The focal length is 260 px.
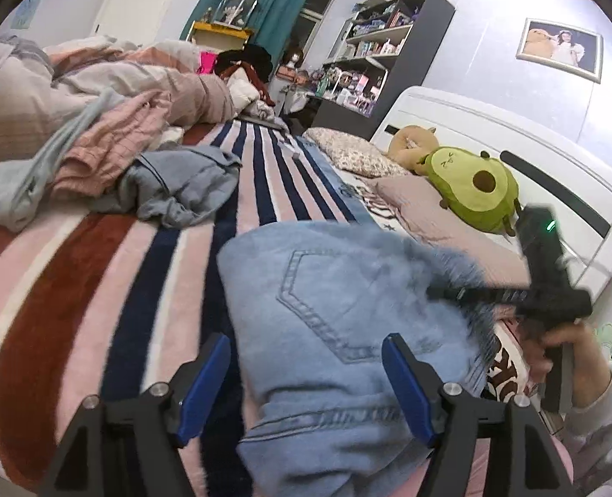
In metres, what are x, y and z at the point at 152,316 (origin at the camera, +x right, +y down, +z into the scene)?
(-0.129, 0.054, 0.186)

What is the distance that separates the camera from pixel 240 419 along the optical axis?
0.149m

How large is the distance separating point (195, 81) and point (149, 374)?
2.725 ft

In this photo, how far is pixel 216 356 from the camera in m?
0.095

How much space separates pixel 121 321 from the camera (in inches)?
6.57

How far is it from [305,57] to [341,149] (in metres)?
2.302

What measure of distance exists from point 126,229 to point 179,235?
6.8cm

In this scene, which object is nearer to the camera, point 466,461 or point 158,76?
point 466,461

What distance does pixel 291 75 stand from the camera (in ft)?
8.240

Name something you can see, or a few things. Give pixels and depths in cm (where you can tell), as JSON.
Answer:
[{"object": "quilt", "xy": [28, 112]}, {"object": "striped bed cover", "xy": [96, 279], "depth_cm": 18.4}, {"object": "avocado plush", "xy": [475, 190], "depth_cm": 70.2}, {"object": "white headboard", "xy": [521, 151]}]

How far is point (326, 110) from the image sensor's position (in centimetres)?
143.1

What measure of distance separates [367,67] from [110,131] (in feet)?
7.324

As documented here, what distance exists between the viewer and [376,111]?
4.896ft

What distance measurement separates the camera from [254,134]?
3.399ft

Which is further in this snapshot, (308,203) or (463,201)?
(463,201)

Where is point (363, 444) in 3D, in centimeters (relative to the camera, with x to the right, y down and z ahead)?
(2.6, 8.9, 9.2)

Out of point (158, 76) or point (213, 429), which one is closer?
point (213, 429)

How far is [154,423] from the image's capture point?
0.051m
